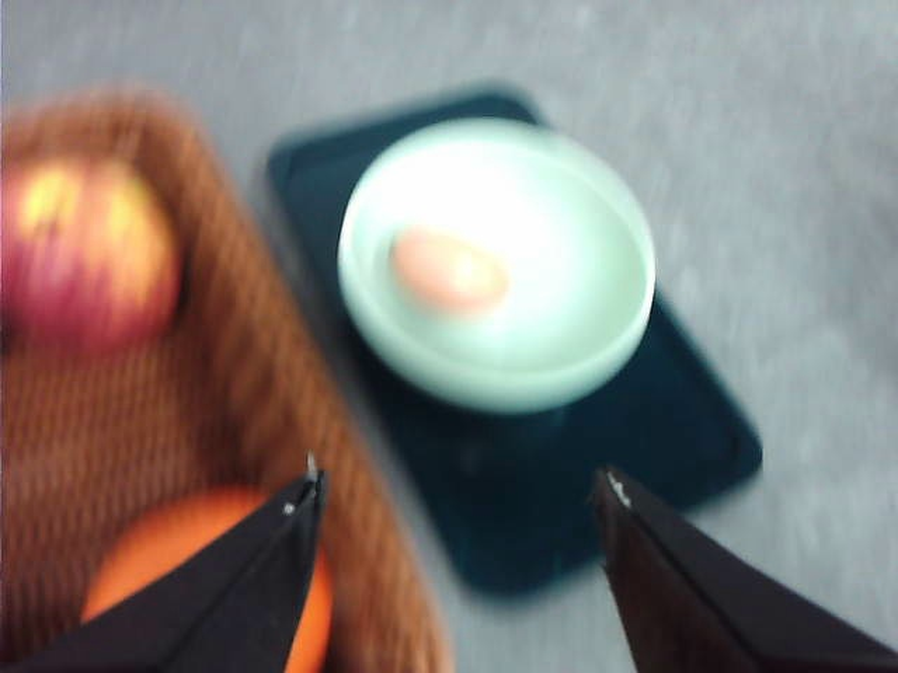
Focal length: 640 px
Figure out the length of the egg at <446, 272>. Give it in millimeters. Just the number. Answer: 62
Which is further off, the egg at <446, 272> or the red apple? Answer: egg
distance from camera to the bowl, in millimeters? Just the number. Answer: 326
How much distance lies between the bowl at <503, 185> and the red apple at <91, 255>, point to point, in millimeters? Just the number. Answer: 187
